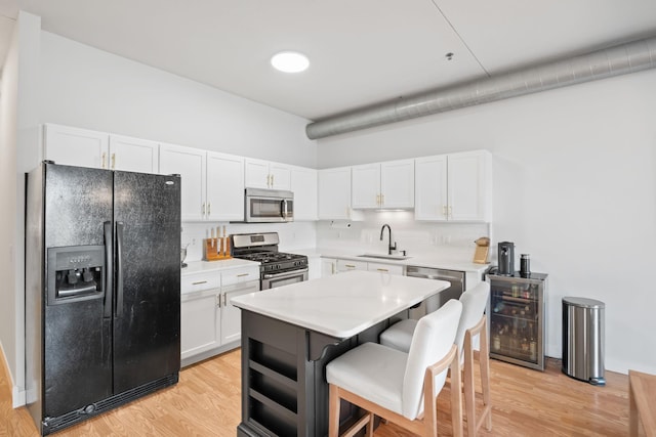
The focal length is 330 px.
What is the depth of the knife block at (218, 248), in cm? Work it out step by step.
Endpoints: (203, 248), (230, 248)
Real span ≈ 32.9 cm
Apparent span = 230 - 203 = 27 px
Distance from the camera = focal length × real span / apparent span = 330 × 32.9 / 27 = 402.1 cm
